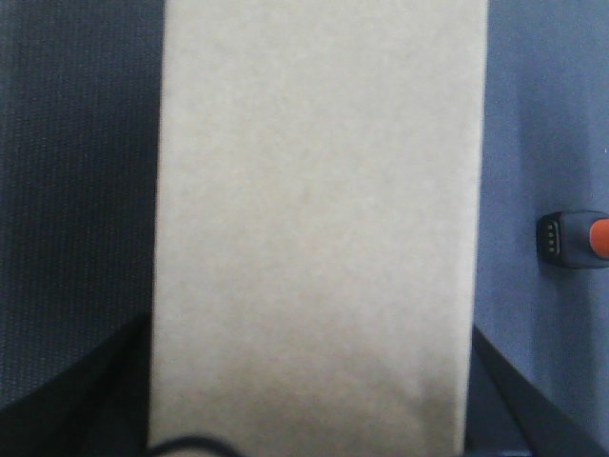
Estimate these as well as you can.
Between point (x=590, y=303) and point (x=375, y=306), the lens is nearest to point (x=375, y=306).
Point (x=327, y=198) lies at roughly 3 inches from the camera.
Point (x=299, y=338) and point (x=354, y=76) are 2 inches apart.
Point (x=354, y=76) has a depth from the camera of 3 inches.
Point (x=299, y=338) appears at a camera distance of 3 inches.
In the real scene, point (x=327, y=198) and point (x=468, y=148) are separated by 1 inch, point to point.
